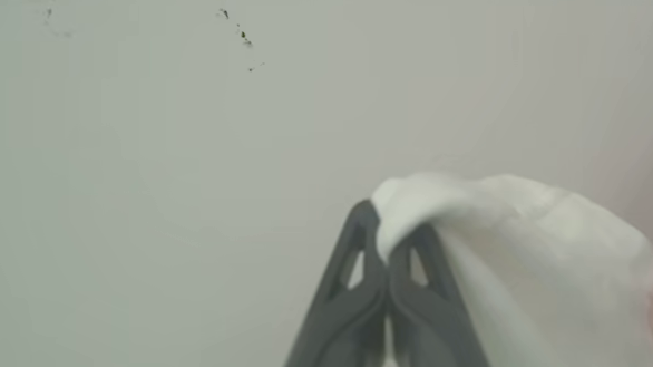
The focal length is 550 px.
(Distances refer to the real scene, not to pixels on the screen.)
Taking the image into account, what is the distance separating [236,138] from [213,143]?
1.5cm

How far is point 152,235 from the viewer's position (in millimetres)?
367

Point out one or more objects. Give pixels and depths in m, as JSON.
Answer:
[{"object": "plain pale wall", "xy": [147, 127], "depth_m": 0.362}]

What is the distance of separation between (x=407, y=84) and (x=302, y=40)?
74mm

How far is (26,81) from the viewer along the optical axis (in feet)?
1.174

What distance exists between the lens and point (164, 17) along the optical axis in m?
0.355

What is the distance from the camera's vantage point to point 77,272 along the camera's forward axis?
0.366 m

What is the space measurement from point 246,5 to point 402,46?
0.103 metres

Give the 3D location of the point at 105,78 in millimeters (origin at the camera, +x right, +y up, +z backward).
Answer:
(-134, 65, -358)

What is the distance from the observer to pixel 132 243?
1.202ft

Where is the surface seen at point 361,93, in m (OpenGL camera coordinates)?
(0.025, 0.061, -0.366)

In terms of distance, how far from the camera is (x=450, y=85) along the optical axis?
0.368 metres

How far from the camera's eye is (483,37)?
14.50 inches

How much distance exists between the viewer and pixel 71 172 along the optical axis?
36.3 centimetres

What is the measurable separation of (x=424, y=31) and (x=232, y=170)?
157 mm
